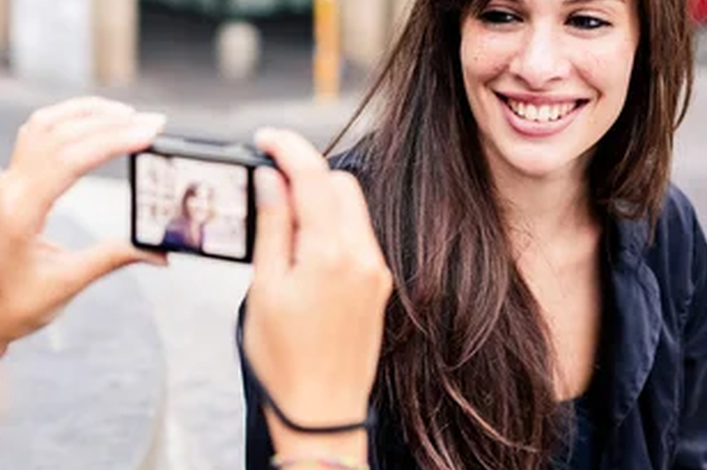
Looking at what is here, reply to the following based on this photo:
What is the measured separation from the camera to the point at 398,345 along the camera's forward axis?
7.07 ft

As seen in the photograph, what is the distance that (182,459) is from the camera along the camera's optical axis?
12.7 ft

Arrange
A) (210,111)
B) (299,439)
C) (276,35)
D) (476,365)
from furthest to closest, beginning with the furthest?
(276,35)
(210,111)
(476,365)
(299,439)

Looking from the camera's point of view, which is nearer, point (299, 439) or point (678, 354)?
point (299, 439)

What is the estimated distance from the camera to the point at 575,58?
2.30 m

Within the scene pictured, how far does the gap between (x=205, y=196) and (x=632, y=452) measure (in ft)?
3.19

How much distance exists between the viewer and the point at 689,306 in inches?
97.5

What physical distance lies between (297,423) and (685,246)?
1.20 m

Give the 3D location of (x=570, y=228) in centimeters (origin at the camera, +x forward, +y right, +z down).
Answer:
(248, 29, -1)

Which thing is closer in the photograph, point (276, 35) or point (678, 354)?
point (678, 354)

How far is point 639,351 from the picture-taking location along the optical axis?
2.34 m

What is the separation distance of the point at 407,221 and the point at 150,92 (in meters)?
14.4

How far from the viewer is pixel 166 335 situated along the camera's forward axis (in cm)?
474

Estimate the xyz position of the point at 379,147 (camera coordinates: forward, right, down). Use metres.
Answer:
(2.27, 0.03, -0.11)

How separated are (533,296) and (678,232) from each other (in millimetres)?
272

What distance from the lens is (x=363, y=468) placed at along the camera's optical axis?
1410mm

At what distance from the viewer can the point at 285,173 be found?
4.76ft

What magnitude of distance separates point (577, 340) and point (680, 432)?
0.20 m

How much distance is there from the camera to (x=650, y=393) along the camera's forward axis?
93.4 inches

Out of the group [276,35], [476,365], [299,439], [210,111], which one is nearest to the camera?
[299,439]

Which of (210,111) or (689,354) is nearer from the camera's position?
(689,354)

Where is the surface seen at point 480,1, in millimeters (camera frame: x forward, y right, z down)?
(2287, 156, -287)

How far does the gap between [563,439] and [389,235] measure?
1.12 feet
